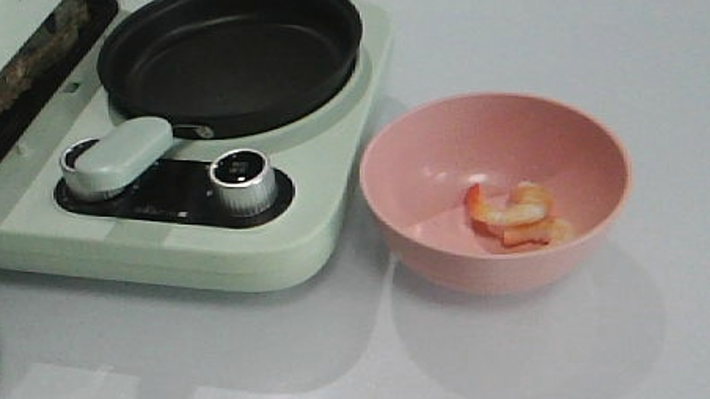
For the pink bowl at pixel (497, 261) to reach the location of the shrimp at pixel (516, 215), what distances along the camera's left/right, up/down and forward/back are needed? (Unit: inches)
1.0 in to the right, 1.0 in up, 2.3 in forward.
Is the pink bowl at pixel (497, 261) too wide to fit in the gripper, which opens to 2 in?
Yes.
